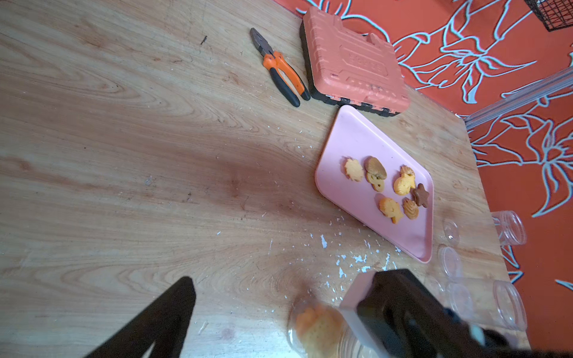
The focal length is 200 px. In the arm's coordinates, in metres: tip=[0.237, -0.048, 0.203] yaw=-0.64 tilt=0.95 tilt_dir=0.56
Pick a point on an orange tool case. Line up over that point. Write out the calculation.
Orange tool case: pixel (353, 70)
Where the gripper would land: (222, 271)
Error right in the image ≈ 0.206 m
Error up in the image ≈ 0.350 m
Image right, in the arm's axes = (cos(yaw), sin(yaw)) = (cos(-0.64), sin(-0.64)) = (0.802, -0.597)
Image up, in the arm's axes = (-sin(yaw), cos(yaw)) = (0.597, 0.802)
Move = error right · image right + error up · image up = 0.206 · (0.802, -0.597) + 0.350 · (0.597, 0.802) = (0.374, 0.158) m
New position = tip + move = (0.237, -0.048) + (0.374, 0.158) = (0.611, 0.110) m
Length of the move = √(0.374² + 0.158²) = 0.406 m
Lined up before the move (within 0.02 m)? 0.406 ≥ 0.02, so no
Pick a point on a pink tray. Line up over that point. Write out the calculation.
Pink tray: pixel (357, 140)
Where the gripper would land: (222, 271)
Error right in the image ≈ 0.253 m
Error up in the image ≈ 0.237 m
Image right, in the arm's axes = (cos(yaw), sin(yaw)) = (cos(-0.64), sin(-0.64)) = (0.802, -0.597)
Image up, in the arm's axes = (-sin(yaw), cos(yaw)) = (0.597, 0.802)
Move = error right · image right + error up · image up = 0.253 · (0.802, -0.597) + 0.237 · (0.597, 0.802) = (0.344, 0.039) m
New position = tip + move = (0.237, -0.048) + (0.344, 0.039) = (0.581, -0.009) m
Length of the move = √(0.344² + 0.039²) = 0.346 m
Lined up before the move (within 0.02 m)? 0.346 ≥ 0.02, so no
